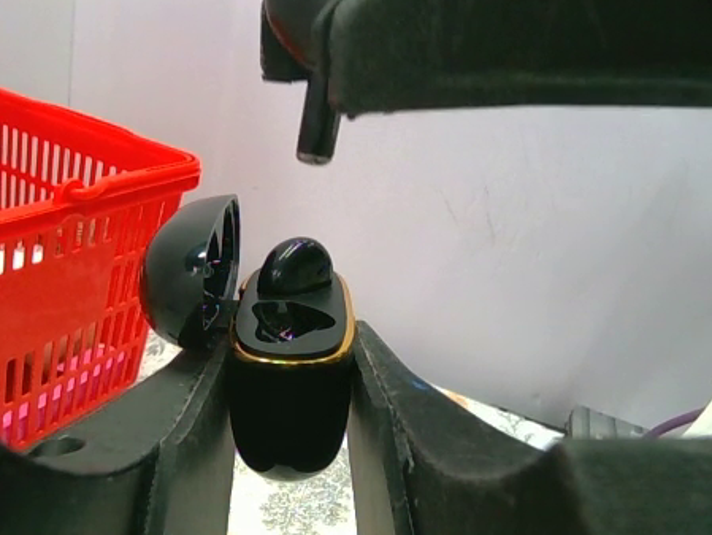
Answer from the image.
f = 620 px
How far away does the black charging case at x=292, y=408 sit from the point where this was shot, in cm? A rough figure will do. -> Roughly 11 cm.
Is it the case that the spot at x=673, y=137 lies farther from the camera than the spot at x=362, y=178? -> No.
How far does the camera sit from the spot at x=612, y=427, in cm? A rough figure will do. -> Roughly 73 cm.
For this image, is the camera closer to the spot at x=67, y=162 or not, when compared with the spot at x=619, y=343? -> Yes.
